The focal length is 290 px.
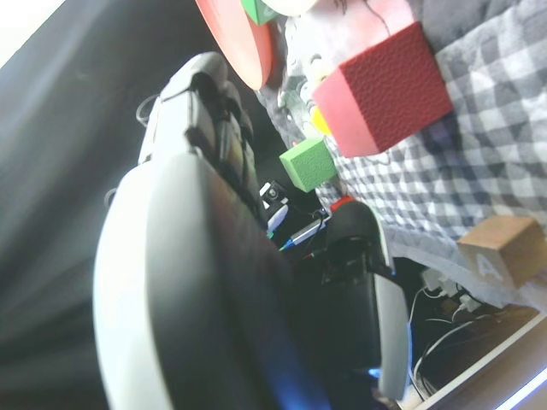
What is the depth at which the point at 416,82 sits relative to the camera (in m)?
0.148

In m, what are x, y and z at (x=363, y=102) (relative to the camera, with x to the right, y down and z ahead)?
(0.042, -0.064, 0.146)

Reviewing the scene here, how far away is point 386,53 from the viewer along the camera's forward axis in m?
0.143

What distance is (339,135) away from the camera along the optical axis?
185 mm

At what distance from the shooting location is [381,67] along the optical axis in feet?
0.472

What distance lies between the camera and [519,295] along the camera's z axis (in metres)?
0.186

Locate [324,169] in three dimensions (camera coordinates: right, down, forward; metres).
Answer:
(0.057, -0.075, 0.384)

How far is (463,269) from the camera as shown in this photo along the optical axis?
0.226 m

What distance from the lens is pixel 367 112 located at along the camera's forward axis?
14.7 centimetres

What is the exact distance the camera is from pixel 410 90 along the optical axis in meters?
0.149

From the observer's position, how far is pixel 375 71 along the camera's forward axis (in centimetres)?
14.4
